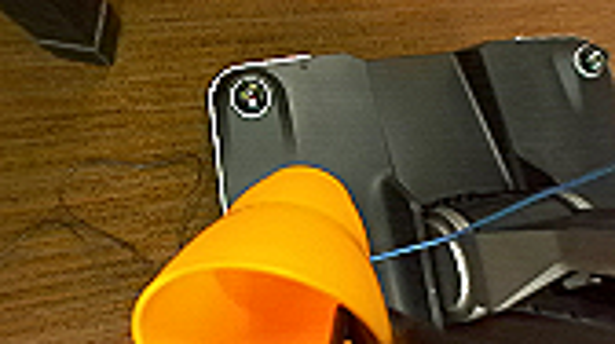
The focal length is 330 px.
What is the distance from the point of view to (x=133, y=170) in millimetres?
685

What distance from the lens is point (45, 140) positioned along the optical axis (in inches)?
26.54

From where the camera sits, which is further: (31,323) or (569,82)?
(31,323)

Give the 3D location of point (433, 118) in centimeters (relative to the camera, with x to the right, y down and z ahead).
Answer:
(19.6, -8.2, 51.5)

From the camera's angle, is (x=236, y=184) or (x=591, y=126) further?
(x=591, y=126)

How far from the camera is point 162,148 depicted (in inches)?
27.14

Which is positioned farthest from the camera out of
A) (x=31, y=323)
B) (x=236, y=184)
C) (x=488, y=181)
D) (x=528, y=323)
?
(x=31, y=323)

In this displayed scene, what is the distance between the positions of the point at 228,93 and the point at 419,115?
28.7 centimetres

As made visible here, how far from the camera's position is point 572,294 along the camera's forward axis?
298mm

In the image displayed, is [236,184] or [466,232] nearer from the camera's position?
[466,232]

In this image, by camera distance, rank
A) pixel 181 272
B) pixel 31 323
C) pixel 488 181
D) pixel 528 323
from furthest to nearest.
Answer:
1. pixel 31 323
2. pixel 488 181
3. pixel 528 323
4. pixel 181 272

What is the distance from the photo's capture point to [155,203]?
2.231 feet

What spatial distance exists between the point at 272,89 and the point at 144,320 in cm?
38.1

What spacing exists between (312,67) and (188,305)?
0.402 meters

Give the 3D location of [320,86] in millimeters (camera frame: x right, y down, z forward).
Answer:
(18, -120, 464)

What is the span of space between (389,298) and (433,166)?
0.203 metres

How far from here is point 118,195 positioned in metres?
0.677

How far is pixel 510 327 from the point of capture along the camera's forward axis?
321mm

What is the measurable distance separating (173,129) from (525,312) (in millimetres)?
658

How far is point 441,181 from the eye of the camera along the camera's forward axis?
48.3 centimetres

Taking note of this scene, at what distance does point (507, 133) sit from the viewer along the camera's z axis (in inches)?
19.24

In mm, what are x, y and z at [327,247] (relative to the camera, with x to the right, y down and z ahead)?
(6, 22, 98)

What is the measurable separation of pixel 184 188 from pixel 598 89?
751 mm
